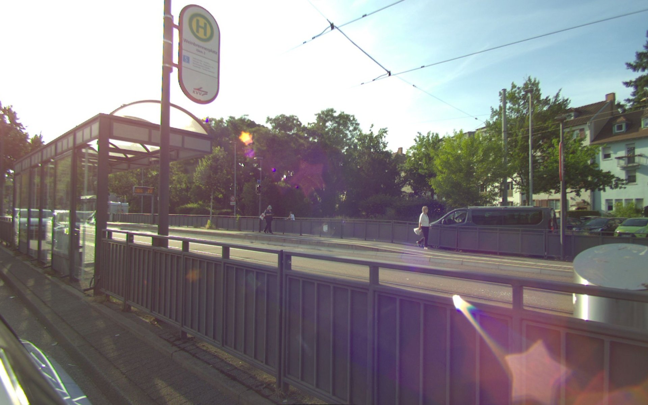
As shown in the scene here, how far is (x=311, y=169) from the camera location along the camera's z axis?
3181 cm

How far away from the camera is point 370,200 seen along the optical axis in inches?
1144

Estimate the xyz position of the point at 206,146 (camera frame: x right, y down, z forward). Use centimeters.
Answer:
(-207, -97, 619)

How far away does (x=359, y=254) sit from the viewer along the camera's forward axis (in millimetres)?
12543

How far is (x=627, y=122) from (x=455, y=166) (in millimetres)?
30574

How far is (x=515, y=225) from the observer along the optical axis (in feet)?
43.0

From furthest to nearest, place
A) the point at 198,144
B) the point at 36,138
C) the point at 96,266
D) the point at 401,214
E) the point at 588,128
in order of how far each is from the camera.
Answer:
the point at 588,128
the point at 401,214
the point at 36,138
the point at 96,266
the point at 198,144

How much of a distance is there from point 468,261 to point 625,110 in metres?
57.5

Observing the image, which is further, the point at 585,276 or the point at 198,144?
the point at 585,276

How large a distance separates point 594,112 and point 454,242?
42842 mm

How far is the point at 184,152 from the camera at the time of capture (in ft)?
22.6

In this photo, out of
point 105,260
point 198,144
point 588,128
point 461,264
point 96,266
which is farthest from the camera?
point 588,128

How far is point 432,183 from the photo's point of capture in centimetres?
2631

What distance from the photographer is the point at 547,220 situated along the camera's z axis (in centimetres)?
1239

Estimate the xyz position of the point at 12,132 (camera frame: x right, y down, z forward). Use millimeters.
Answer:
(-14158, -3107, 15553)

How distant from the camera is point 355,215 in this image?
32846mm

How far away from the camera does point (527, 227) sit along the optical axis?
12.8m

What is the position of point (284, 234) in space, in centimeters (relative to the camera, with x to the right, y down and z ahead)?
(-204, 188, 1962)

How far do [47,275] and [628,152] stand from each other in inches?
2029

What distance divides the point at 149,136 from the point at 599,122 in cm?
5300

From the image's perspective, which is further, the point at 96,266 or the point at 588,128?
the point at 588,128

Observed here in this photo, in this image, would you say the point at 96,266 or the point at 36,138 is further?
the point at 36,138

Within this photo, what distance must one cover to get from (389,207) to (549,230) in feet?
57.8
